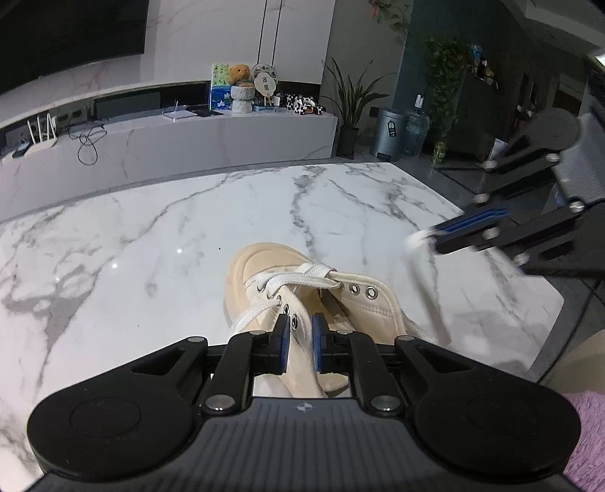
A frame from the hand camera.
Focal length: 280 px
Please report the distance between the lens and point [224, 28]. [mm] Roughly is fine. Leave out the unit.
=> 1213
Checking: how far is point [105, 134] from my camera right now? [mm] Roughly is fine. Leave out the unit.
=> 1056
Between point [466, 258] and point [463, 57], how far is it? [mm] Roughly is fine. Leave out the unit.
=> 2567
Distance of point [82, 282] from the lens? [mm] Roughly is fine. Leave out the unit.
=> 269
